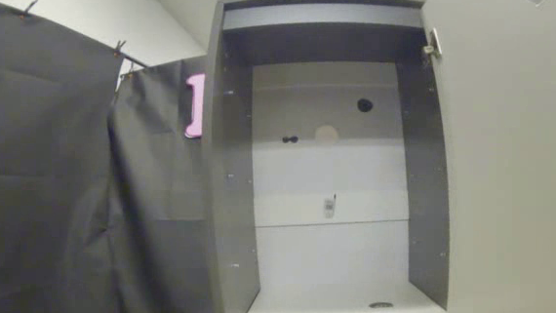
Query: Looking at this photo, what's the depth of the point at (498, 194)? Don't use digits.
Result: three hundred twenty millimetres
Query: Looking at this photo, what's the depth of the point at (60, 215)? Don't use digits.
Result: nine hundred forty-nine millimetres
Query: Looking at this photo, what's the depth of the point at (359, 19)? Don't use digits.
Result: five hundred forty-one millimetres
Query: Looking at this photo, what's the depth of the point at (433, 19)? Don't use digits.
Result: four hundred eighty-two millimetres
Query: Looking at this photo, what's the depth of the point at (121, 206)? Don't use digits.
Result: one thousand one hundred eighty-two millimetres
